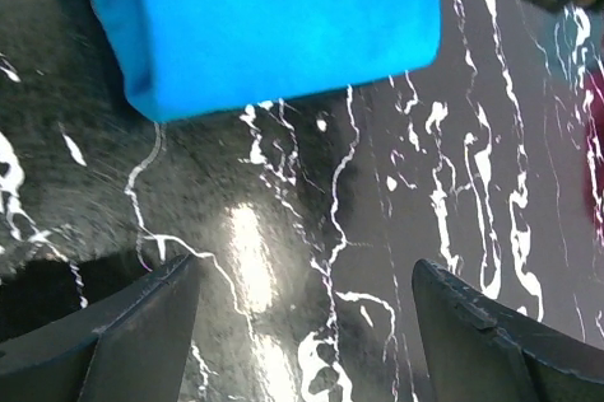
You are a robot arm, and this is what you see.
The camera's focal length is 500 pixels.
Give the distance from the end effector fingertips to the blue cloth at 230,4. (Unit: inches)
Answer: about 3.4 inches
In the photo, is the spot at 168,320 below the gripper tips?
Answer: yes
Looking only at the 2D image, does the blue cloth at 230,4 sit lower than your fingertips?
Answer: no
